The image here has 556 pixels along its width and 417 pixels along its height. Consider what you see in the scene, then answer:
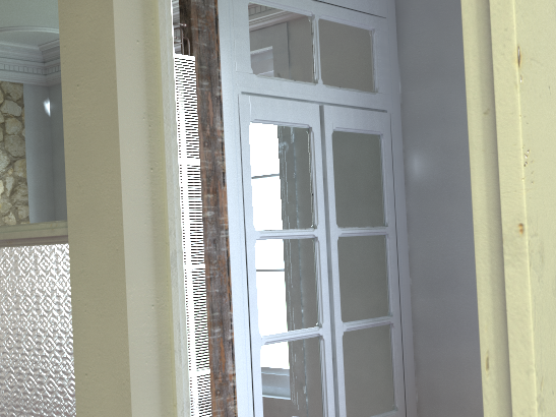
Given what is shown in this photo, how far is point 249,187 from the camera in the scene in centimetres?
366

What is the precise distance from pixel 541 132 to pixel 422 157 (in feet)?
13.2

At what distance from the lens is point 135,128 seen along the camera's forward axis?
1.33 meters

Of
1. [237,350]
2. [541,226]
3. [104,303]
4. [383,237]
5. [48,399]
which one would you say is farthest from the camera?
[383,237]

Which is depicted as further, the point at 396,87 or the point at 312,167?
the point at 396,87

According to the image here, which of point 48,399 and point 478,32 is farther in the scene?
point 48,399

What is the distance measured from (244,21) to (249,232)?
0.86 meters

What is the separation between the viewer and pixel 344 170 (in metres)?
4.17

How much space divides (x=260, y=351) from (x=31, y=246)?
2.14m

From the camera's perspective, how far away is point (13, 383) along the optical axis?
1668 mm

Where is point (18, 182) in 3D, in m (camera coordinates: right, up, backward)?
(-0.48, 0.05, -1.65)

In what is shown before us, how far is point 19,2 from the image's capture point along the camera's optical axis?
165cm

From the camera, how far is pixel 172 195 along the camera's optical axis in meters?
1.37

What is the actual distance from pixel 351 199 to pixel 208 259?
994 mm

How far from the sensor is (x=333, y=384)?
403cm

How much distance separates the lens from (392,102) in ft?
14.7

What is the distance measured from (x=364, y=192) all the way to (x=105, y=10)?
303 cm

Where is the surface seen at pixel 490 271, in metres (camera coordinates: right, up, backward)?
(0.11, -0.03, -0.50)

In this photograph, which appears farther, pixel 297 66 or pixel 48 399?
pixel 297 66

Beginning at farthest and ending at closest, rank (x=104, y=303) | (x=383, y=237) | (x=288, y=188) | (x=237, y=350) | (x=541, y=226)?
(x=383, y=237)
(x=288, y=188)
(x=237, y=350)
(x=104, y=303)
(x=541, y=226)

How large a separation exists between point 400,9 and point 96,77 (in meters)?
3.41

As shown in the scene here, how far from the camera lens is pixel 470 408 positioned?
4.29m

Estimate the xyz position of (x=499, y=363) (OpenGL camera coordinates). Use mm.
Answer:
(119, -84, -492)
